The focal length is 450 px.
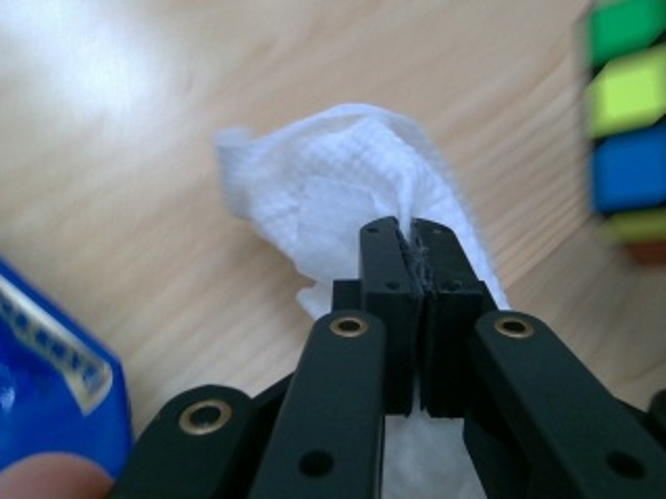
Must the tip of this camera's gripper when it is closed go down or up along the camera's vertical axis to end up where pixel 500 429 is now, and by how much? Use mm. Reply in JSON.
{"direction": "down", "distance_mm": 25}

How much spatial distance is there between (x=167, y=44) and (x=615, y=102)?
0.217 meters

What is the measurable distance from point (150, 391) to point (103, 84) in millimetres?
153

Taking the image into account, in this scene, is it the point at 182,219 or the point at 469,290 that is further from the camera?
the point at 182,219

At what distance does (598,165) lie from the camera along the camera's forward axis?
92 mm

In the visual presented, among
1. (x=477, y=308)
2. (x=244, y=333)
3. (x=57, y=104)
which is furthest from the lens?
(x=57, y=104)

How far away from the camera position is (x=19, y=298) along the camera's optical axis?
0.131 meters

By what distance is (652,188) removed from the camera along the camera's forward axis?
8.3cm

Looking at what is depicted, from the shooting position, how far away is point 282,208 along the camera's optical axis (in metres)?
0.141

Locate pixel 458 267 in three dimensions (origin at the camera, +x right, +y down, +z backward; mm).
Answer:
(24, 3, -86)

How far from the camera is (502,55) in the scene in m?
0.243

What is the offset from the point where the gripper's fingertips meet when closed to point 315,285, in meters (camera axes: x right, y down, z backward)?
(-0.022, 0.010, -0.044)

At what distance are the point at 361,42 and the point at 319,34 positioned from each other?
0.023 m

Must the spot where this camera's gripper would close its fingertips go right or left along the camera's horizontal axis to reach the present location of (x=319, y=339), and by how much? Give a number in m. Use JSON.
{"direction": "left", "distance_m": 0.018}

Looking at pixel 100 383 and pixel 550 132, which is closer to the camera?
pixel 100 383

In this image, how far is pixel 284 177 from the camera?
0.467 ft

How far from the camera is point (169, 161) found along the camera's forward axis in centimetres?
19.4

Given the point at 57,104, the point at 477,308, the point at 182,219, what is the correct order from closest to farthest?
the point at 477,308, the point at 182,219, the point at 57,104

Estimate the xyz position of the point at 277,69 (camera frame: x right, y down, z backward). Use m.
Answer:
(-0.027, -0.090, -0.228)

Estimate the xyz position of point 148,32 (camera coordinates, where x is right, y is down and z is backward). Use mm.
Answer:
(-96, -114, -241)

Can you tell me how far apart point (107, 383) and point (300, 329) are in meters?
0.059

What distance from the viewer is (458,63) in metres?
0.237

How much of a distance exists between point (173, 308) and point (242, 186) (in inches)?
1.93

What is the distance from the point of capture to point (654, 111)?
0.283 ft

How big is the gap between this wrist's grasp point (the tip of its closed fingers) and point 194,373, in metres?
0.079

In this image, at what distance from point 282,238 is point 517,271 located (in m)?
0.092

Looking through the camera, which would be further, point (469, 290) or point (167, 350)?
point (167, 350)
